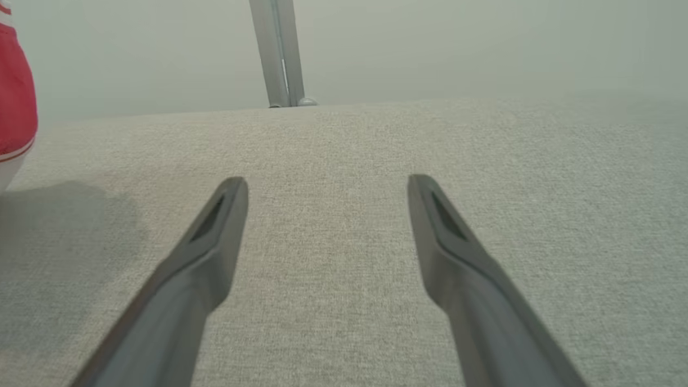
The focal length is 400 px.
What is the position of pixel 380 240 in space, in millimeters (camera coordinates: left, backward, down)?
(-23, -259, 30)

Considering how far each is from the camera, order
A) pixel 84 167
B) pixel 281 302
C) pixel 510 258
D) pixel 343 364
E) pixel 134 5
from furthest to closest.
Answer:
pixel 134 5
pixel 84 167
pixel 510 258
pixel 281 302
pixel 343 364

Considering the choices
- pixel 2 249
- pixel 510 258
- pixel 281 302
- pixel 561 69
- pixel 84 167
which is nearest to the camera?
pixel 281 302

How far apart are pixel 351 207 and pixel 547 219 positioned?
0.127 m

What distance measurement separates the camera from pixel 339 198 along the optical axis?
294 mm

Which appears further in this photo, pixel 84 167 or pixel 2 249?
pixel 84 167

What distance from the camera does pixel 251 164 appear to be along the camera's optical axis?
338 mm

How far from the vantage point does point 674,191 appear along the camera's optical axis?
0.292 metres

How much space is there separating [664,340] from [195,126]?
404 millimetres

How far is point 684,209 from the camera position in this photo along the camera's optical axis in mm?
276

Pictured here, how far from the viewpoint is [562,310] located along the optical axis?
0.219 metres

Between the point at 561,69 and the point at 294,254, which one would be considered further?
the point at 561,69

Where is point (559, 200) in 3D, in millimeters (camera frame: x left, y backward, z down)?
(-146, -285, 5)

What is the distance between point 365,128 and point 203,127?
0.171 meters

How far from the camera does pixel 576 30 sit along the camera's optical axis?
0.671 m

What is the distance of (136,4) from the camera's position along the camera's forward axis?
2.136 feet

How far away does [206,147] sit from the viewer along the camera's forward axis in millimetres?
366

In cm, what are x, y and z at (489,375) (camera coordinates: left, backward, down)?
(-2.3, -6.7, 2.8)

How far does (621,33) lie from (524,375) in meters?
0.800

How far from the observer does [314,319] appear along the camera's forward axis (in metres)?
0.217

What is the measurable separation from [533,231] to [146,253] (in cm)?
24.8

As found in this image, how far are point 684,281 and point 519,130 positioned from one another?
0.175 m

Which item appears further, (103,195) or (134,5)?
(134,5)
